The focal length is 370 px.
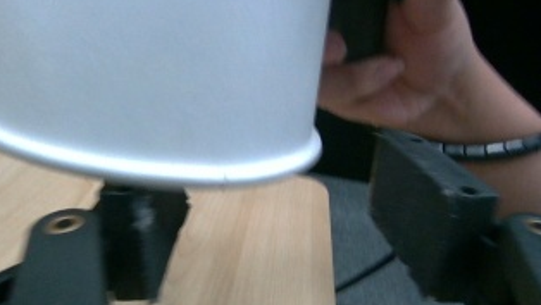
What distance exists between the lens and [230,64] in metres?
0.073

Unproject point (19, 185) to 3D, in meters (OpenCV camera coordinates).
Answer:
(-0.246, 0.032, 0.348)

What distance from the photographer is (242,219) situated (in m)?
0.364

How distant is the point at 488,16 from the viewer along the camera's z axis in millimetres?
1085

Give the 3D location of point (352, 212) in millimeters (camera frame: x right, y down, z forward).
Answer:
(315, 234, 1485)

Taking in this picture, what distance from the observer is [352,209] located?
150.8 centimetres

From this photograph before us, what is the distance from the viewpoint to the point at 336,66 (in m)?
0.158

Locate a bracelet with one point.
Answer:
(498, 143)

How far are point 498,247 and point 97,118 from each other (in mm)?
80

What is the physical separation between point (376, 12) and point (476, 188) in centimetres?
9.0

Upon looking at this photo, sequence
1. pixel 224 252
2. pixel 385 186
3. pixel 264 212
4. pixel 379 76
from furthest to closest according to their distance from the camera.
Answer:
pixel 264 212 > pixel 224 252 > pixel 379 76 > pixel 385 186

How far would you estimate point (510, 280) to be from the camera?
0.067 metres

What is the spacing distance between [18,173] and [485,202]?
41.6 cm

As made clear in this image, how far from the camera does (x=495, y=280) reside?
7.4 centimetres

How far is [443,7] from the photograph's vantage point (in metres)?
0.144

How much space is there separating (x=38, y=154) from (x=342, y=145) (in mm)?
1252

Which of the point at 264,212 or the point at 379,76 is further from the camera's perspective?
the point at 264,212

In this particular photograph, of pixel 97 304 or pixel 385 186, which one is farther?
pixel 385 186
